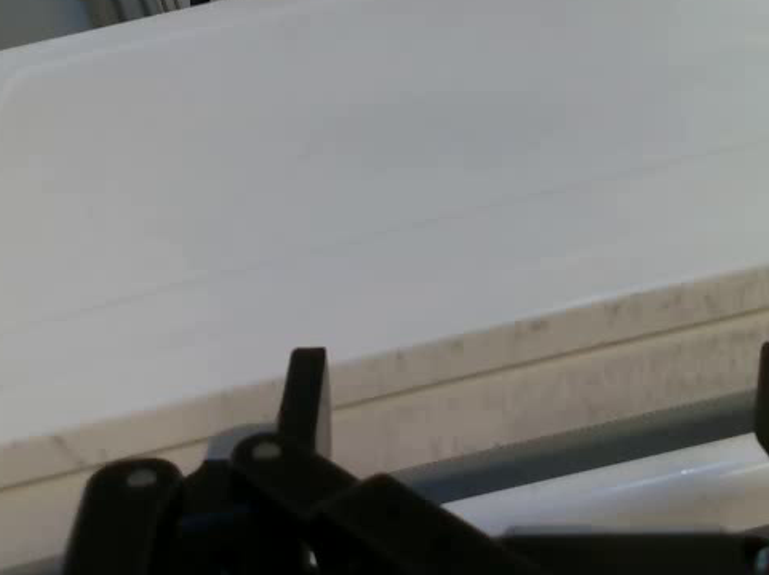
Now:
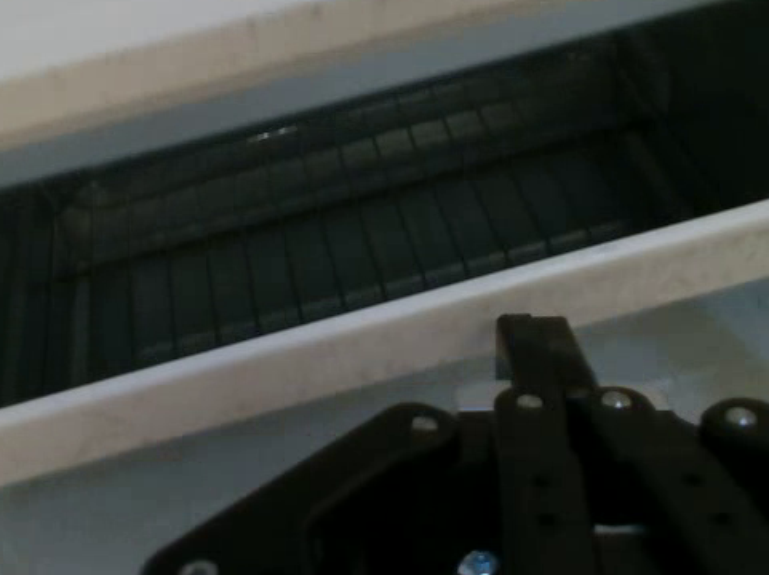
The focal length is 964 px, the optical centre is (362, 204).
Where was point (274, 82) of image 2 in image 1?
[415, 401]
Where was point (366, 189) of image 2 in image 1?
hidden
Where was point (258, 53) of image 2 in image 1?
[403, 378]
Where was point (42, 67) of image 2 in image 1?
[215, 392]
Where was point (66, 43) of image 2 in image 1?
[235, 367]
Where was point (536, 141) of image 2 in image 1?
hidden
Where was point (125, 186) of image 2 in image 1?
hidden
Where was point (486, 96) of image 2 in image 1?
hidden
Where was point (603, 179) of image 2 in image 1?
hidden
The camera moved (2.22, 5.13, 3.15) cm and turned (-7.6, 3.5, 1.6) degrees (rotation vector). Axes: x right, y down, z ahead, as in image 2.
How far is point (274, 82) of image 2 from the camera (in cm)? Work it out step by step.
Same point in image 1: (415, 401)
Lens distortion: small
Without the rotation = (415, 401) rotated by (7.6, -3.5, -1.6) degrees = (359, 270)
Shift in y = 270 - 82 = 188 px
Pixels from centre = 270 - 204 = 66 px
Depth = (focal length · move down - pixels from centre · move ahead) / shift = (964 · 5.13 - 66 · 3.15) / 188 = (4945.32 - 207.9) / 188 = 4737.42 / 188 = 25.2 cm
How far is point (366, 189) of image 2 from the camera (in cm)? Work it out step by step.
Same point in image 1: hidden, so can't triangulate
Estimated depth ≈ 59.2 cm
